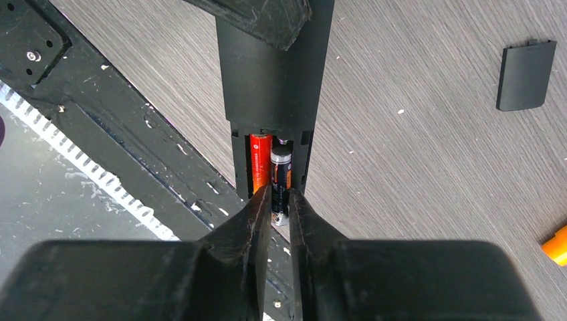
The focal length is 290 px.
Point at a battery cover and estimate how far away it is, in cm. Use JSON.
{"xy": [525, 73], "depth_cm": 25.1}
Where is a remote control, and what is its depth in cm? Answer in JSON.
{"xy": [268, 86], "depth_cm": 10.4}
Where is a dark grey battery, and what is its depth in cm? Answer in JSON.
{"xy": [281, 167], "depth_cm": 13.4}
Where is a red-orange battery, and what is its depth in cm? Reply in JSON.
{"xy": [259, 160], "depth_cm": 13.4}
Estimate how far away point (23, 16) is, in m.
0.26
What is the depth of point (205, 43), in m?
0.27
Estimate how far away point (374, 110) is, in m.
0.28
